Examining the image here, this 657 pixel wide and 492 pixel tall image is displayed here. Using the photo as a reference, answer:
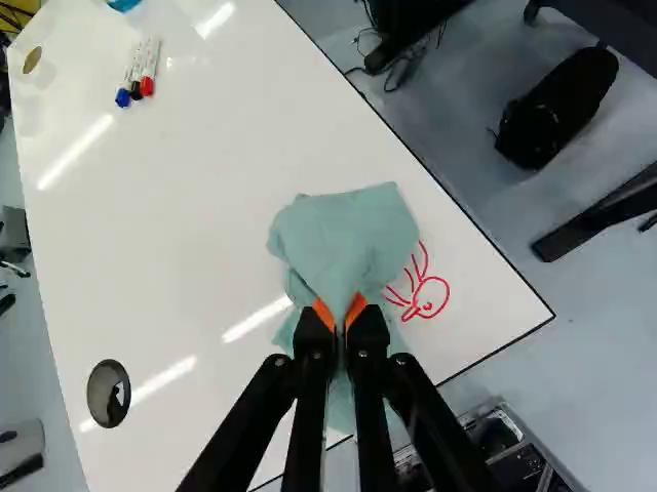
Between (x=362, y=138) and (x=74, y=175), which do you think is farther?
(x=74, y=175)

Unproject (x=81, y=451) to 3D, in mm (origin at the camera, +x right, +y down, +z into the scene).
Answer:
(-364, 280, 330)

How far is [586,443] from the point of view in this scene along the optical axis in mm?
759

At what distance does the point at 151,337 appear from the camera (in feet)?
1.067

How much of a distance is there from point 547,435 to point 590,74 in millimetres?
1199

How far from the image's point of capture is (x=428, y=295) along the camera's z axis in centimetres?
24.2

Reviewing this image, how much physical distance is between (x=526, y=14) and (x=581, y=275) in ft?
3.744

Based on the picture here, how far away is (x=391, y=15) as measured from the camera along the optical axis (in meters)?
1.073

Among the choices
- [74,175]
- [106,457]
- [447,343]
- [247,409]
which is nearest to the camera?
[247,409]

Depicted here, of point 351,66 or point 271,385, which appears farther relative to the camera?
point 351,66

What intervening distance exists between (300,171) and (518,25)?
1.449 meters

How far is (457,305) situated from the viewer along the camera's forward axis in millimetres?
233

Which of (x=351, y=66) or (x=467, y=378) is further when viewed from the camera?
(x=351, y=66)

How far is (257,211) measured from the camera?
1.024ft

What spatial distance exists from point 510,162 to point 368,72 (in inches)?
31.12

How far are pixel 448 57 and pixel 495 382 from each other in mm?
1371

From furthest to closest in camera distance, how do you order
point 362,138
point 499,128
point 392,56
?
point 392,56
point 499,128
point 362,138

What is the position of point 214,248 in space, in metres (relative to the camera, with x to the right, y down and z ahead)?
(-0.162, -0.009, 0.321)

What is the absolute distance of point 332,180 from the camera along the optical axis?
29.1cm

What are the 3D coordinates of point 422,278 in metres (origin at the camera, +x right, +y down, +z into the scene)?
(0.084, 0.023, 0.246)

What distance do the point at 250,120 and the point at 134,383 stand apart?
15.29 inches

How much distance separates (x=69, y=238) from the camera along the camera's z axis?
40.3 cm

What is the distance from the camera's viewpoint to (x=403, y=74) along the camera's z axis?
1.144 m
